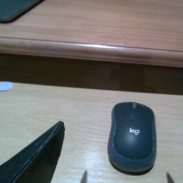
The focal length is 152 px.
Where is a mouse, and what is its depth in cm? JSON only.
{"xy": [132, 137], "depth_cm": 16.6}
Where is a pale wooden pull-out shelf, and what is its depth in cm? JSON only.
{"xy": [47, 110], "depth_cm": 22.5}
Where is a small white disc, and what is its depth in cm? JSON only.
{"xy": [5, 87], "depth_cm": 24.9}
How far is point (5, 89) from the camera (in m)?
0.245
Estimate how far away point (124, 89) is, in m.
0.263
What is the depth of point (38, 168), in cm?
7.2
